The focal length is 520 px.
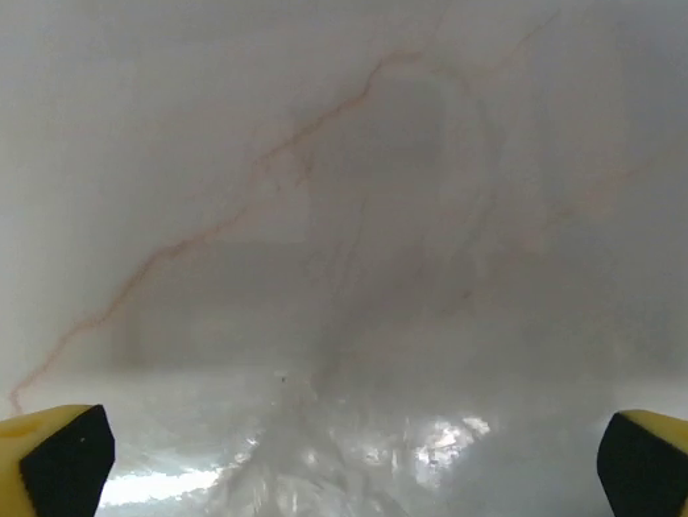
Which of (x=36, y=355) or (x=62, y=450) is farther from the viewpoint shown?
(x=36, y=355)

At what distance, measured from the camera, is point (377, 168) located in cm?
9.8

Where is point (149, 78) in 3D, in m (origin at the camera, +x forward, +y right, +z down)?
(0.096, -0.036, -0.034)

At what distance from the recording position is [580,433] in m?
0.109

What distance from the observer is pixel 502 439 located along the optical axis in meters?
0.110

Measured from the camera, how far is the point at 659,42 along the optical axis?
0.092m

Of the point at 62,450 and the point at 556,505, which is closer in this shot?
the point at 62,450

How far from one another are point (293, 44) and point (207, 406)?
75 mm

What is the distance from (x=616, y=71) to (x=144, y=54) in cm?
8.7

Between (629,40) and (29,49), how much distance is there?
110mm

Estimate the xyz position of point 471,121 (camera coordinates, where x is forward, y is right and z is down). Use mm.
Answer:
(96, 24, -25)

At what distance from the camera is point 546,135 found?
96 mm

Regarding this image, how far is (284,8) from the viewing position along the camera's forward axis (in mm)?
92

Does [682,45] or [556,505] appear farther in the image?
[556,505]

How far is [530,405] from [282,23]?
0.090 m

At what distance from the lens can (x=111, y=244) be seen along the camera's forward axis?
4.05 inches

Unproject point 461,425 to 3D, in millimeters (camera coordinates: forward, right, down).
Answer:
(109, 25, 35)

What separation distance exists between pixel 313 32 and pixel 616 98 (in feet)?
0.188

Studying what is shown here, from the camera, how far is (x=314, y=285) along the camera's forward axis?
4.08 inches

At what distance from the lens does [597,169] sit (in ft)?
0.318

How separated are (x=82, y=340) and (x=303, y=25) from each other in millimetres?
77
